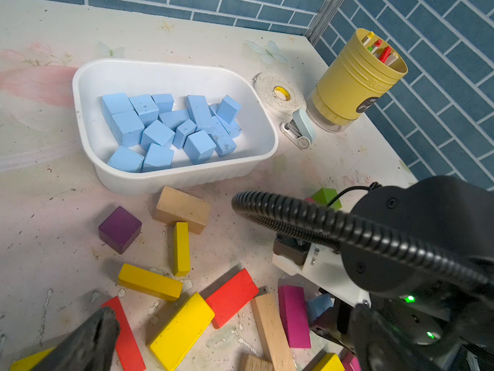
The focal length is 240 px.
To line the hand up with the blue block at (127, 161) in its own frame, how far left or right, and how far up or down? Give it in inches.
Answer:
Left: 4.8 in / down: 1.1 in
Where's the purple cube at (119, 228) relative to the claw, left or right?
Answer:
Left
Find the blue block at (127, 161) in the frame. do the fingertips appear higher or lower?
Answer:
Lower
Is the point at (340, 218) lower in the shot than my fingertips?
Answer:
No
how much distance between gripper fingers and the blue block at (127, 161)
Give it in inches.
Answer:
8.9 in
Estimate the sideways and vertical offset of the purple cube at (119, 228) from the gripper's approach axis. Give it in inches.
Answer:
Left: 4.4 in / down: 2.6 in
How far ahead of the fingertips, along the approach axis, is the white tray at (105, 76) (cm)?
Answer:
25.4 cm
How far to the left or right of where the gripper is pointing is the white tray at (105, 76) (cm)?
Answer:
Left: 15.8 cm
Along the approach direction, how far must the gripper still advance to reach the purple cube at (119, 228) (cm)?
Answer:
12.7 cm
